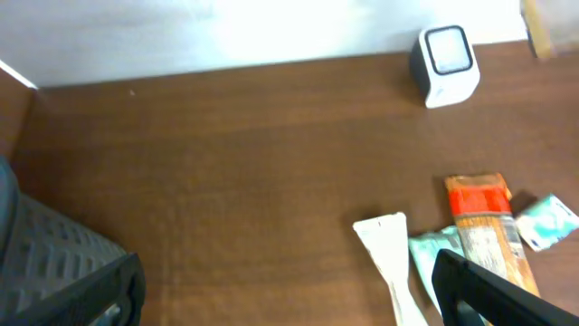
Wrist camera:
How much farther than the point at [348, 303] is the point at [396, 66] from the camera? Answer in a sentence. It's 17.1 cm farther away.
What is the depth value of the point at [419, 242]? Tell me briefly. Around 43.5 cm.
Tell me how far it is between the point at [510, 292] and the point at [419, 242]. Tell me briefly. Approximately 40.3 cm.
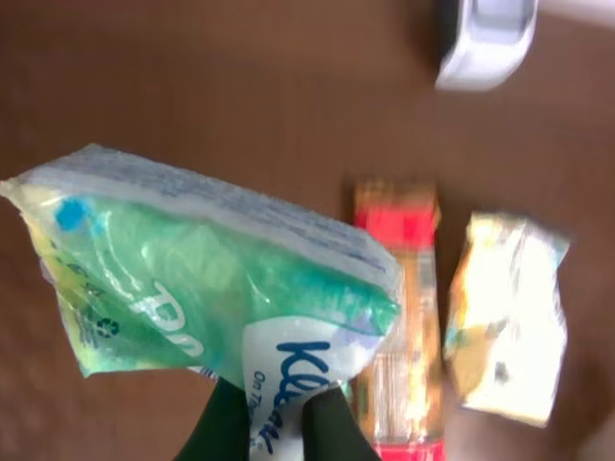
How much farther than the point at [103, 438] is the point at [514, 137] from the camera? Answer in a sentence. It's 16.7 cm farther away.
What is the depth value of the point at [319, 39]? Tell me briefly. Around 46.8 cm.
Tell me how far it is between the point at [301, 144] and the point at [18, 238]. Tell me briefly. Approximately 28.5 cm.
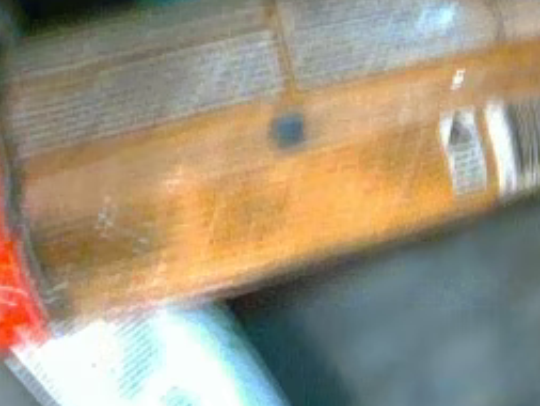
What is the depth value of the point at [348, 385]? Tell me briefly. Around 24.8 cm.
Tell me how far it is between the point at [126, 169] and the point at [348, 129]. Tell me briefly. Approximately 6.1 cm.
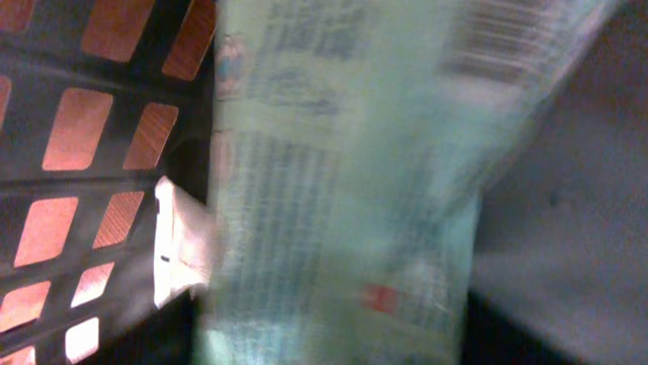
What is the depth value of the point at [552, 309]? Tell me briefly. Around 10.1 cm.
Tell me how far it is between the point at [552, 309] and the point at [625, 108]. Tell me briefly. Approximately 6.1 cm.
